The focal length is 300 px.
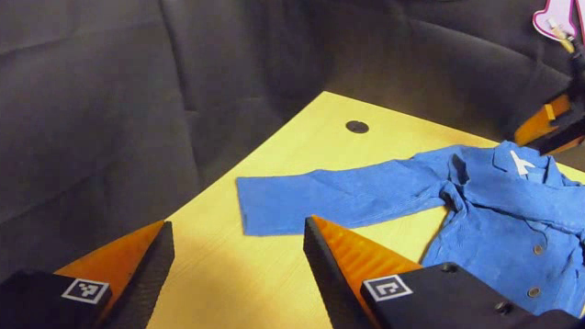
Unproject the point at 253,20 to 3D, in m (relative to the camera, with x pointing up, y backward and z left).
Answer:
(0.420, -0.669, 0.091)

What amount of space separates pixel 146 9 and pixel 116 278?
0.649m

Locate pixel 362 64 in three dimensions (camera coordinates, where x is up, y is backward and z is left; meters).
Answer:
(0.263, -0.660, -0.177)

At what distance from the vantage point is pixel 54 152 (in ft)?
1.553

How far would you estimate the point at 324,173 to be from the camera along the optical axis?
1.682 ft

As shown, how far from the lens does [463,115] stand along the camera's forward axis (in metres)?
0.632

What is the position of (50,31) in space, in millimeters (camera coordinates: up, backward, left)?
(274, -360, 453)

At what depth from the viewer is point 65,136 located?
18.99 inches

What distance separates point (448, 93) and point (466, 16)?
0.212 meters

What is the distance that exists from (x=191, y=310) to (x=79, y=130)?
0.482 m

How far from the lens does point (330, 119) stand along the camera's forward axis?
65.8cm

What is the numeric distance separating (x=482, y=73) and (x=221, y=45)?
655mm

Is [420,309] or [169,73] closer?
[420,309]

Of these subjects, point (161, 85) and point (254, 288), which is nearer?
point (254, 288)

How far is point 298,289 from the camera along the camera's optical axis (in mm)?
348

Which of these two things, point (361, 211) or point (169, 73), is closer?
point (361, 211)

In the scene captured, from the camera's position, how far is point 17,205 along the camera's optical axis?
435 millimetres

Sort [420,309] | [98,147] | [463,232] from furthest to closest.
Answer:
[98,147] > [463,232] > [420,309]

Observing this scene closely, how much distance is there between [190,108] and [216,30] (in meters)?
0.245

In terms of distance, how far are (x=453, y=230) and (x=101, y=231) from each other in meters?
0.793

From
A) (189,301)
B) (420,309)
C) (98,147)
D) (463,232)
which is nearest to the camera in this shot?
(420,309)

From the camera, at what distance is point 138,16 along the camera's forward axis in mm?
493

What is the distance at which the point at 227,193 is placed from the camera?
1.538ft
